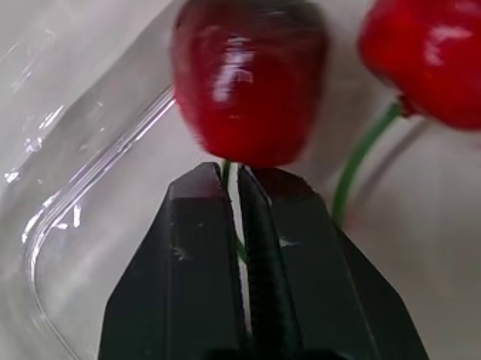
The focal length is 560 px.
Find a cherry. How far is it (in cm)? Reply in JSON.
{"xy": [249, 41], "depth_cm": 8.7}
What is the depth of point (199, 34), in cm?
9.0
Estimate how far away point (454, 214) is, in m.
0.102
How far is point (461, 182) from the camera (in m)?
0.101
